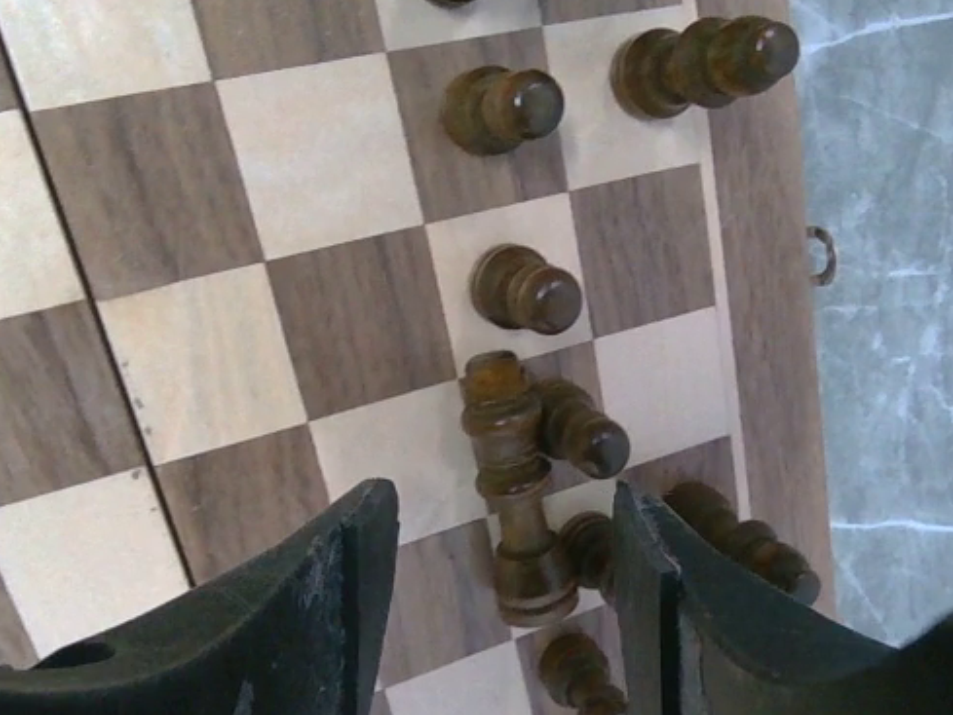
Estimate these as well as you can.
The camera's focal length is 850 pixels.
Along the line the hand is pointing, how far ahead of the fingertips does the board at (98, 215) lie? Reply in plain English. Along where the gripper points, the separation between its tips and the board at (98, 215) is 3.0 centimeters.
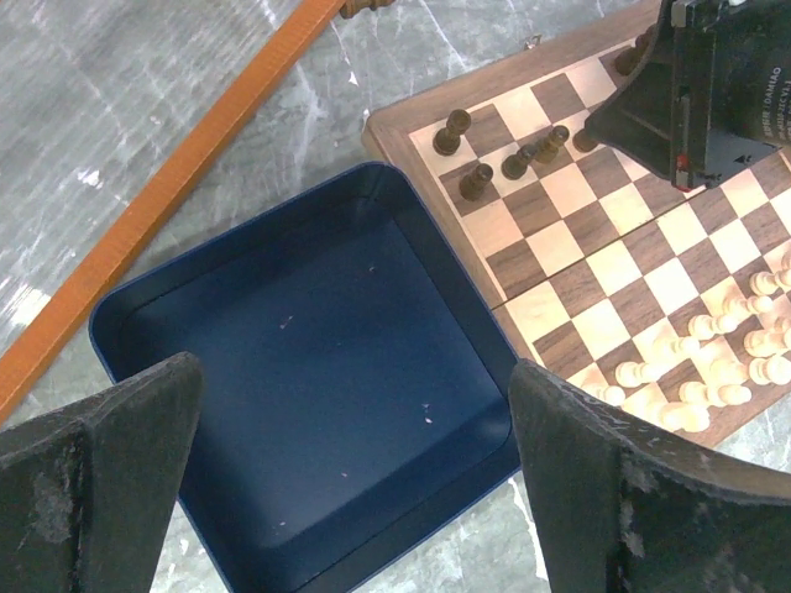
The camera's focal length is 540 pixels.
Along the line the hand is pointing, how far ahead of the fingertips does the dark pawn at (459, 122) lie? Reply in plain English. Along where the gripper points, the separation between its tips and the dark pawn at (459, 122) is 19.8 centimeters.
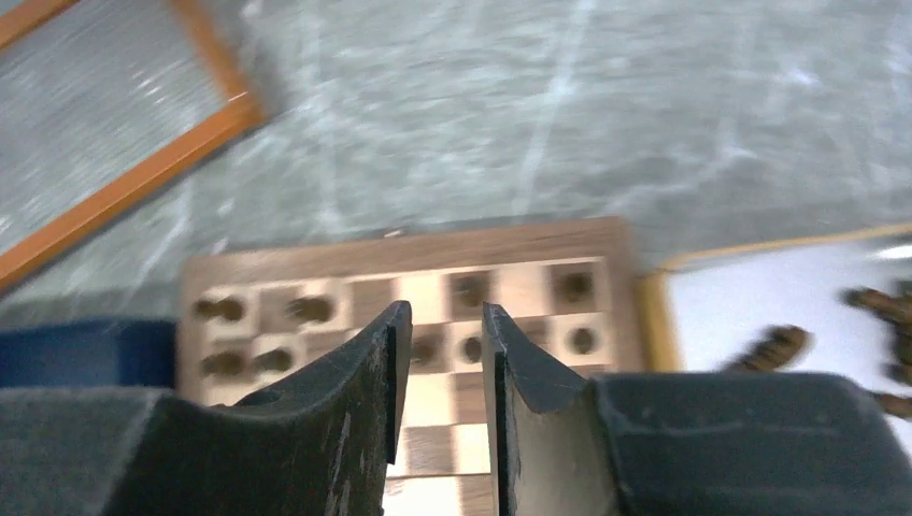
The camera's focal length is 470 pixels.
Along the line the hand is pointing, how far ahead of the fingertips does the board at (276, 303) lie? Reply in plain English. Along where the gripper points, the separation between its tips and the board at (276, 303) is 8.6 centimeters.
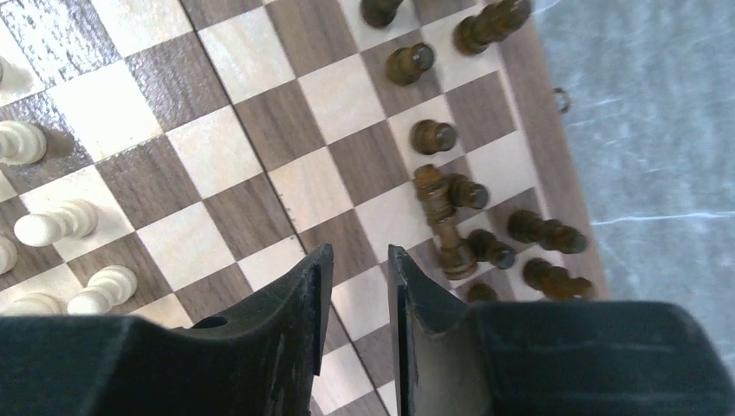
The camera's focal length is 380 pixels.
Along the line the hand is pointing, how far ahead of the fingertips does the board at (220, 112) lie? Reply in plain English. Along where the gripper points, the separation between its tips and the board at (220, 112) is 4.7 centimeters.
